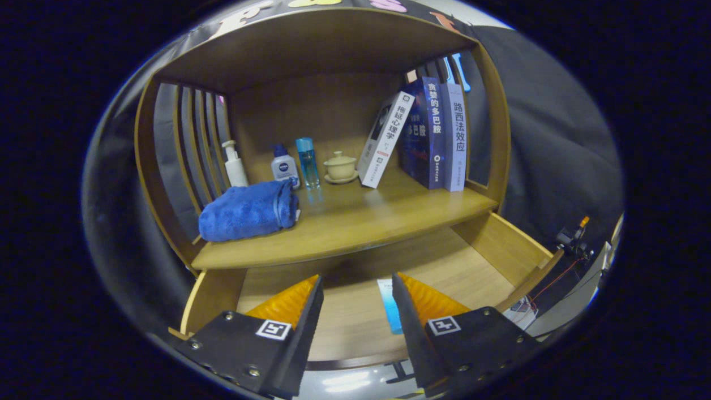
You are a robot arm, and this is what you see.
The range from the camera to the rolled blue towel near x=248, y=210 is 0.245 m.
The cream lidded cup near x=340, y=166 is at a depth of 0.425 m.
The estimated depth of the white pump bottle near x=235, y=165 from the camera is 0.375 m.
The estimated distance from point x=468, y=258 to point x=275, y=236 is 0.347 m.
Point x=242, y=141 lies at roughly 0.431 m from the camera.
The camera is separated from the tall blue bottle near x=308, y=162 by 0.425 m.
